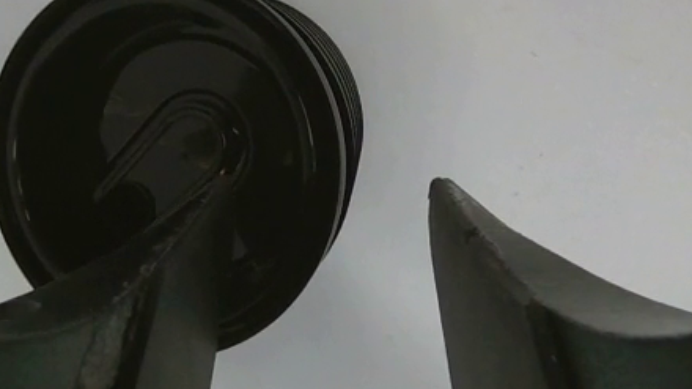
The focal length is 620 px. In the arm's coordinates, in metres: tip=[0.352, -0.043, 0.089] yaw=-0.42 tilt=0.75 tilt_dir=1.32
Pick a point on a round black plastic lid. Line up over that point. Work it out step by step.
Round black plastic lid: pixel (162, 79)
Spot straight below the gripper: (329, 197)
Offset right in the image ≈ -0.043 m
Offset up in the image ≈ 0.028 m
Image right, in the arm's axes = (cos(yaw), sin(yaw)) = (cos(-0.42), sin(-0.42)) = (0.913, -0.408)
Image up, in the arm's axes = (-sin(yaw), cos(yaw)) = (0.408, 0.913)
Move = offset right × image right + offset up × image up = -0.043 × (0.913, -0.408) + 0.028 × (0.408, 0.913) = (-0.028, 0.043) m
Goal = tip + move = (0.352, -0.043) + (-0.028, 0.043) = (0.324, 0.000) m
Length of the move = √((-0.028)² + 0.043²) = 0.051 m
Lined up before the move (within 0.02 m)? 0.051 ≥ 0.02, so no
